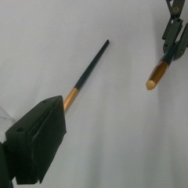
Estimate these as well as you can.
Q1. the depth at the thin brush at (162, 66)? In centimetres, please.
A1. Approx. 15.0 cm

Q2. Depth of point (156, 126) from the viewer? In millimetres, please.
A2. Approx. 207 mm

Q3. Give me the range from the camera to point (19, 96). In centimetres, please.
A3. Approx. 22.6 cm

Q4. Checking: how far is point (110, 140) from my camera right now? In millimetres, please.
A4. Approx. 198 mm

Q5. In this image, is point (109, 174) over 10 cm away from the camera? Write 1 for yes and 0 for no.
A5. 1

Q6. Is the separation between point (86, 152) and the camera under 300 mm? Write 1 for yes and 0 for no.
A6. 1

